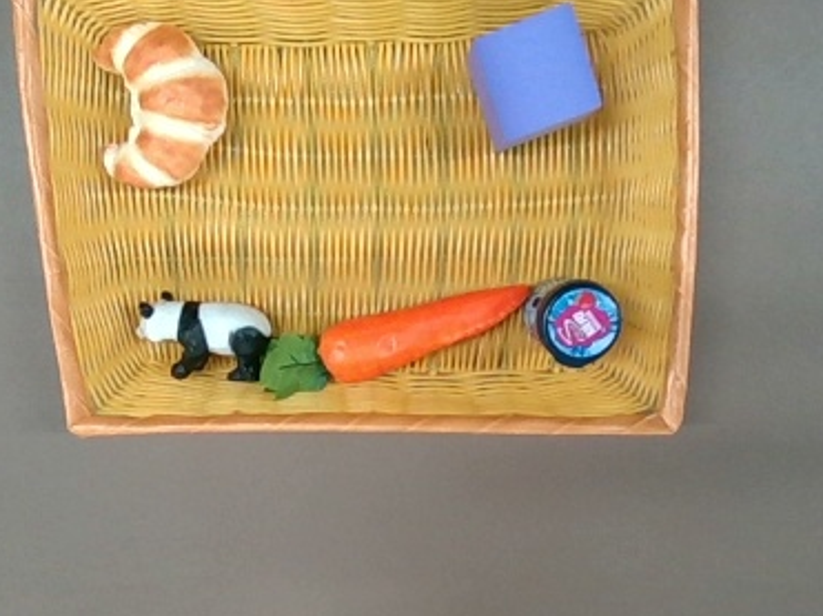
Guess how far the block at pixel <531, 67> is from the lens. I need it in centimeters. Approx. 49 centimeters.
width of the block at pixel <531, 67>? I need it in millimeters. Approx. 65 millimeters.
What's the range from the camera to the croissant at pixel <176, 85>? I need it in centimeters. Approx. 52 centimeters.
